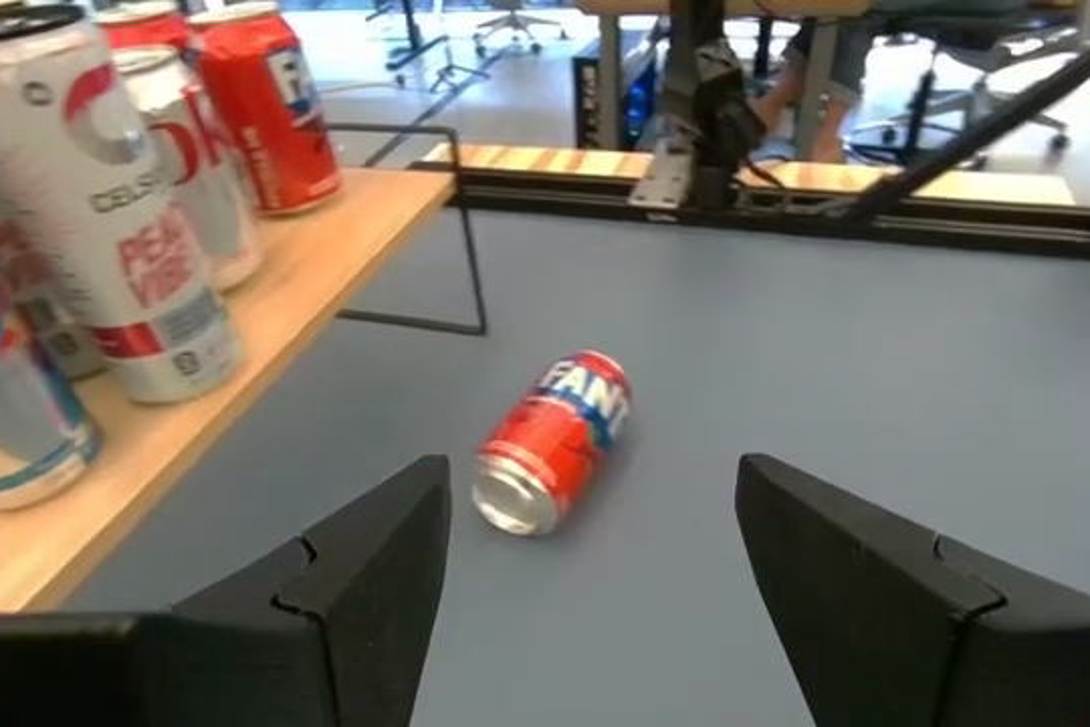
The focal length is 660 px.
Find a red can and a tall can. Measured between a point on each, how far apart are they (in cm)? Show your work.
Red can: pixel (541, 453), depth ≈ 37.2 cm
Tall can: pixel (17, 71), depth ≈ 20.3 cm
Gap in the image plane ≈ 21.9 cm
Depth gap = 37.2 - 20.3 = 16.9 cm
Straight-line distance = sqrt(gap in the image plane^2 + depth gap^2) = sqrt(21.9^2 + 16.9^2) = 27.7 cm
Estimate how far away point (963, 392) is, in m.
0.46
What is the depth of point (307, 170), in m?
0.43
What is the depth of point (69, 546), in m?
0.24
